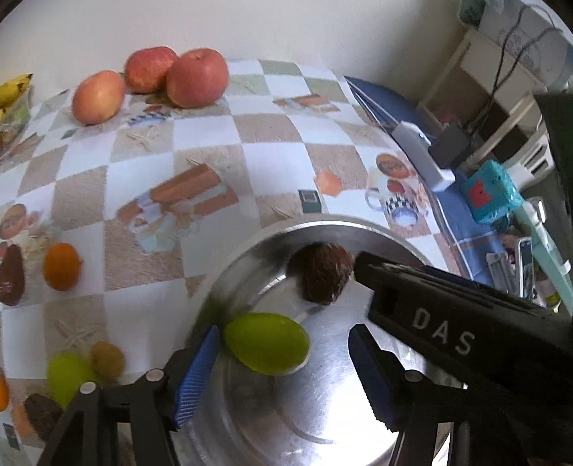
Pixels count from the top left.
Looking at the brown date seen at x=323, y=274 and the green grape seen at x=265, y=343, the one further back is the brown date.
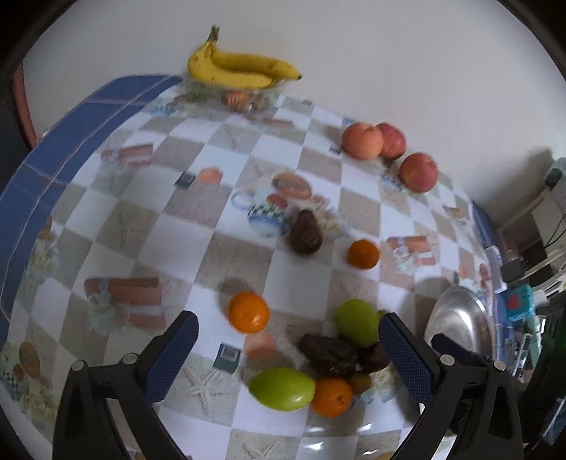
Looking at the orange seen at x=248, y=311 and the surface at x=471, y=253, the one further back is the surface at x=471, y=253.
